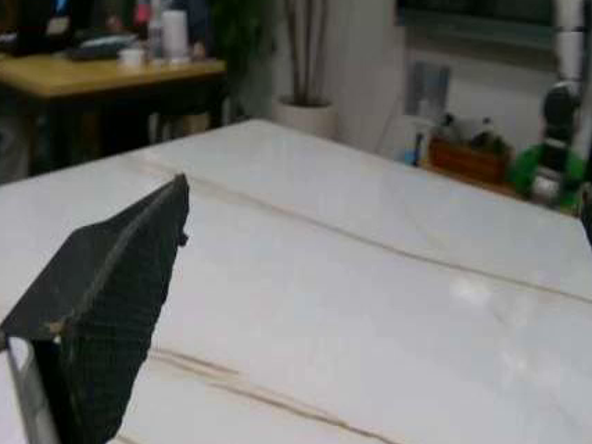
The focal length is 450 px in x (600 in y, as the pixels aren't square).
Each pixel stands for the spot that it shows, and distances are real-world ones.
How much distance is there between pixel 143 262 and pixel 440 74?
1.97 metres

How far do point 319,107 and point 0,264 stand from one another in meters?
2.14

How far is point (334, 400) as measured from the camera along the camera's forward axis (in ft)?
1.40

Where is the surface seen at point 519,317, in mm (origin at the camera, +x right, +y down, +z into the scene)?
(273, 87, 534)

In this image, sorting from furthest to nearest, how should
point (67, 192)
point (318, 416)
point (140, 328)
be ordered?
point (67, 192) → point (318, 416) → point (140, 328)

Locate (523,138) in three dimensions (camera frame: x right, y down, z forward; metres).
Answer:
(1.180, -0.324, 2.229)

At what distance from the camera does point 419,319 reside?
52.7 centimetres

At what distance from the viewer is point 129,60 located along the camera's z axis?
1.85m

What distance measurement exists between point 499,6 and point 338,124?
1129 millimetres

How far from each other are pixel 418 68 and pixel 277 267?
1540 millimetres

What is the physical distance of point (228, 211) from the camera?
2.429 feet

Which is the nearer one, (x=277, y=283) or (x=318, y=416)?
(x=318, y=416)

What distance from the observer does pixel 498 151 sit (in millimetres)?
2067

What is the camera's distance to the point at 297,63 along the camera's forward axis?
2.64m

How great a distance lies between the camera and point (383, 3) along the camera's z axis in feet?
8.31

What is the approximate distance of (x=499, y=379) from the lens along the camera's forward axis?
45.0cm

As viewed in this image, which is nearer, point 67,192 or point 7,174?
point 67,192

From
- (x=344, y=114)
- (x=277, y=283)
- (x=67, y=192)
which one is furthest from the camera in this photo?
(x=344, y=114)

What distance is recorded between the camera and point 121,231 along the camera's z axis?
9.6 centimetres

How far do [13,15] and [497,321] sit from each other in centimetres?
239.1

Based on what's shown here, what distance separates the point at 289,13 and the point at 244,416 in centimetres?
237.6

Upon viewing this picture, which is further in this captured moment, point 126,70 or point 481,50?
point 481,50

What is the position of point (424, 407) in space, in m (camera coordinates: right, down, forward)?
(0.122, 0.130, 0.422)
